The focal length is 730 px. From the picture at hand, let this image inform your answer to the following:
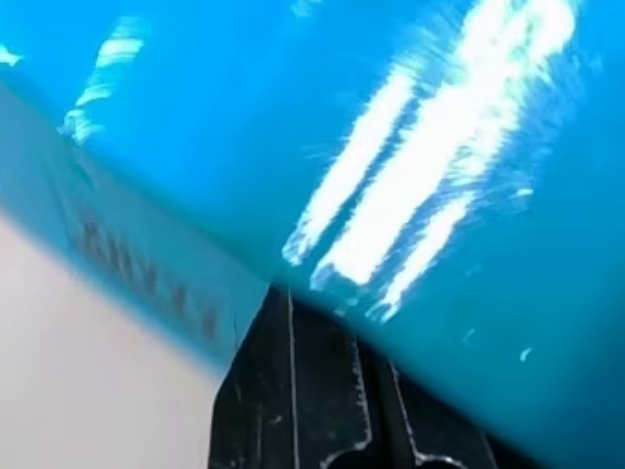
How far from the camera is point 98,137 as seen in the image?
84 mm

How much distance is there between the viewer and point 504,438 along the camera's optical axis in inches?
2.81

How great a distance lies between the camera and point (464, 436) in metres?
0.066

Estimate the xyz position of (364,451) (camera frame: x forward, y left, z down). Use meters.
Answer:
(0.064, -0.005, 0.019)

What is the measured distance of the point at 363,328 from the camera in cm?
7.4

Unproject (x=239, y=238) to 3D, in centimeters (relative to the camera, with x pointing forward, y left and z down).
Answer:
(7.7, 0.8, 0.0)

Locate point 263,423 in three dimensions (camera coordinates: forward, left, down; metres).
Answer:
(0.066, 0.004, 0.017)

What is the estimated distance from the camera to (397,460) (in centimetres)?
6.6

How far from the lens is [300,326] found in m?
0.074

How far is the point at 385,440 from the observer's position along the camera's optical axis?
6.6cm

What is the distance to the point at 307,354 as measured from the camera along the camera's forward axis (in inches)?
2.80

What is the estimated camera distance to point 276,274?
0.251 ft
